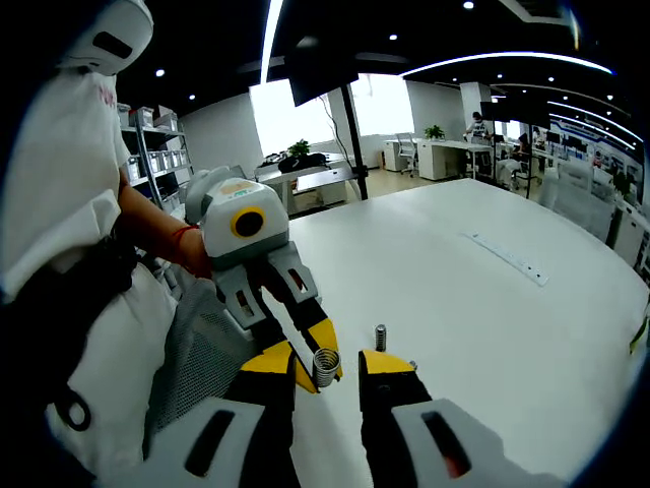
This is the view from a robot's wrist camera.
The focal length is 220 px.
Tell me if the surface at (466, 406) is nearer to the camera than 0.1 m. Return JSON.
=> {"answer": false}
The surface at (365, 259) — depth? Use metres. Return JSON.
=> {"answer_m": 0.53}
Depth estimate for the surface at (188, 156), please. Use metres. Return JSON.
=> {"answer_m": 2.58}
Tell me the distance from the viewpoint to the surface at (300, 212). Use metres. Return JSON.
=> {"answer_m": 3.12}
Is it the case that the surface at (491, 125) is closer to the camera than the surface at (247, 120)? Return JSON.
=> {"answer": true}
